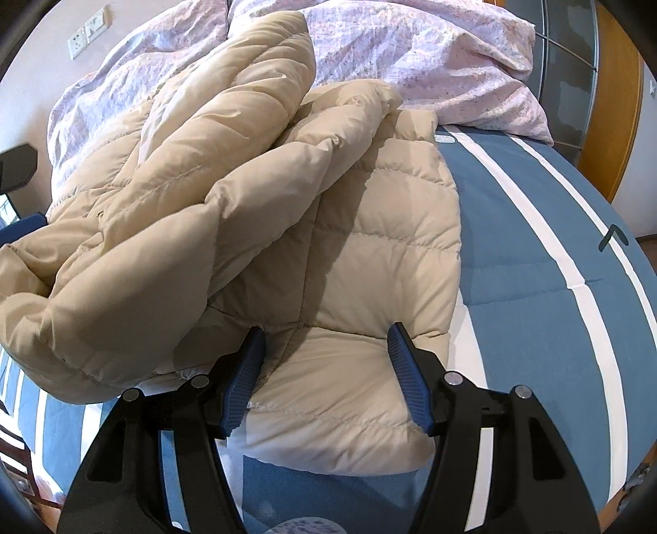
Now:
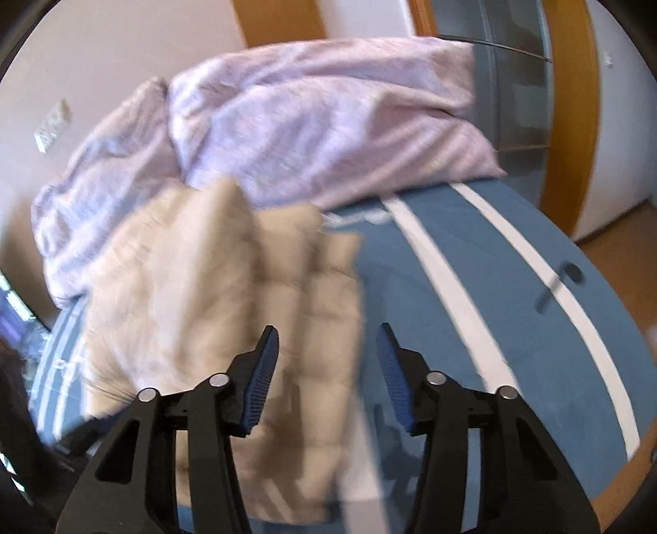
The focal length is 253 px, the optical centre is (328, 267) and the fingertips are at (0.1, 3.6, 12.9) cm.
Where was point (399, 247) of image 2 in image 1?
[468, 165]
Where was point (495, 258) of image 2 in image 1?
[557, 197]
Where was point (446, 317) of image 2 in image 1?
[525, 227]
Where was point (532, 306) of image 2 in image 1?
[595, 244]
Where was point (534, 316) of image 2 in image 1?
[597, 253]
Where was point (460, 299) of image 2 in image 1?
[535, 217]
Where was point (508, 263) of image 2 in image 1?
[568, 204]
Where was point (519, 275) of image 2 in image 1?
[579, 217]
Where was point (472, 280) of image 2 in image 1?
[542, 207]
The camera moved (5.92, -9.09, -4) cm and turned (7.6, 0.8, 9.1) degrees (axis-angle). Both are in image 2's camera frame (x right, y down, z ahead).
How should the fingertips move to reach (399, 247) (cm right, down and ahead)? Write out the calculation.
Match in image 1: (468, 165)
Lens distortion: too large to triangulate
Estimated depth ≈ 31.3 cm
Right of the camera ≈ 9.1 cm
Down from the camera ≈ -2.6 cm
From the fingertips = (right, down, depth) − fingertips = (9.1, -2.6, 31.3) − (0.1, 3.6, 12.9) = (9.0, -6.2, 18.4) cm
Between the fingers? no
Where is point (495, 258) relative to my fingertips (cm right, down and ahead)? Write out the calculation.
Match in image 1: (557, 197)
Lens distortion: too large to triangulate
Estimated depth ≈ 26.3 cm
Right of the camera ≈ 20.7 cm
Down from the camera ≈ -1.2 cm
From the fingertips = (right, down, depth) − fingertips = (20.7, -1.2, 26.3) − (0.1, 3.6, 12.9) = (20.6, -4.8, 13.4) cm
Between the fingers? no
